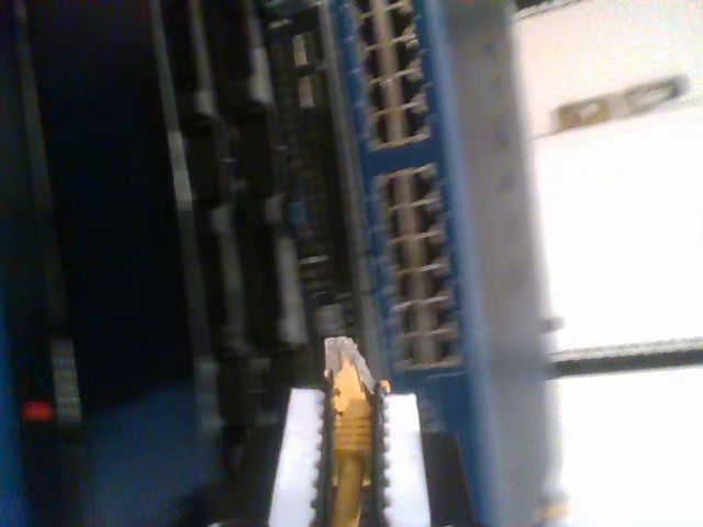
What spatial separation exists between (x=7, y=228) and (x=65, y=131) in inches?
2.74

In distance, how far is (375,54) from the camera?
0.294 m

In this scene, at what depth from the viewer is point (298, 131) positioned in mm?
299

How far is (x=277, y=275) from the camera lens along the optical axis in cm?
30.5

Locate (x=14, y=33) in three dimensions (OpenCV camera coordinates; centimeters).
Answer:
(-18.5, -12.3, 36.2)

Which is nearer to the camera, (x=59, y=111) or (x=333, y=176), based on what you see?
(x=333, y=176)

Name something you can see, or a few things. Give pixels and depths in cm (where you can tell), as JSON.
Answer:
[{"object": "blue network switch", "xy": [413, 275], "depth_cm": 29.5}, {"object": "thin yellow-orange network cable", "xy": [350, 439]}]

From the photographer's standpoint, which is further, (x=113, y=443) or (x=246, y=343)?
(x=113, y=443)

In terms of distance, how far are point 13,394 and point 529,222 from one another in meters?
0.330

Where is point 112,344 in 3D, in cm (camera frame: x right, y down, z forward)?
(-14.3, 4.8, 39.1)

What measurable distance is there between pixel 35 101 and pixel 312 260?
0.628ft

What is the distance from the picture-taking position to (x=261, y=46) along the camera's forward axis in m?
0.301

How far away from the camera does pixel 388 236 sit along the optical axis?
298mm

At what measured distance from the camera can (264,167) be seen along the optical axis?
30.5 centimetres

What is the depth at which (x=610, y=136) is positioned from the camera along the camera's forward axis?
284.8 cm

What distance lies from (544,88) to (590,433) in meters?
2.010

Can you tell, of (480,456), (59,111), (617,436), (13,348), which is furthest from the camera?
(617,436)

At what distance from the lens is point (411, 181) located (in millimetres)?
292
